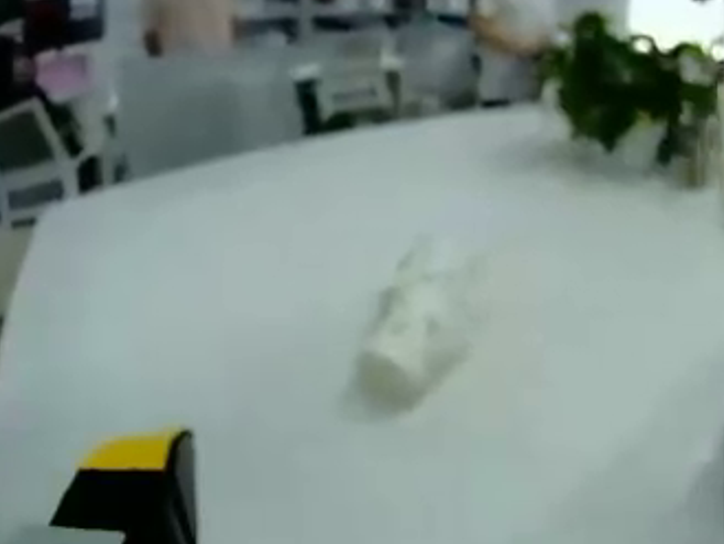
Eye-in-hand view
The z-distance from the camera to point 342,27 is 502.9 cm.
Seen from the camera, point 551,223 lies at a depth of 62.5 cm.
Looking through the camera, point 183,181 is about 93.0 cm away.
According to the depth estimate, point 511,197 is 72.1 cm from the camera.
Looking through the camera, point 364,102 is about 297.3 cm away.
